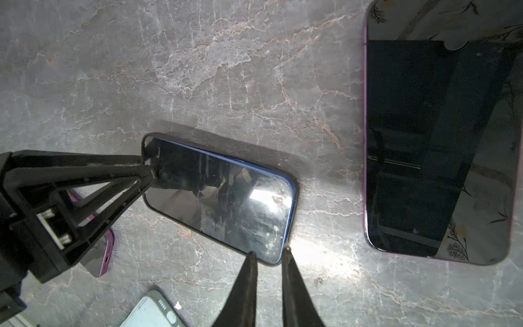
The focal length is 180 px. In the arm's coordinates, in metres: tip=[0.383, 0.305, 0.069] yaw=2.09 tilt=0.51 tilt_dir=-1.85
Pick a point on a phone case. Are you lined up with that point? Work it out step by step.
Phone case: at (295, 195)
Spot straight below the gripper: (288, 223)
Offset right in the image ≈ 0.004 m
Offset up in the image ≈ 0.019 m
Image right, in the arm's axes = (cos(yaw), sin(yaw)) = (cos(2.09), sin(2.09)) = (-0.496, 0.868)
Image up, in the arm's axes = (-sin(yaw), cos(yaw)) = (-0.868, -0.496)
Move = offset right · image right + offset up · image up = 0.004 · (-0.496, 0.868) + 0.019 · (-0.868, -0.496) = (-0.018, -0.006) m
Target = tip + move = (0.383, 0.305) + (-0.018, -0.006) = (0.365, 0.299) m
Length of the move = √((-0.018)² + (-0.006)²) = 0.019 m
Lined up (within 0.02 m)? 0.019 < 0.02, so yes
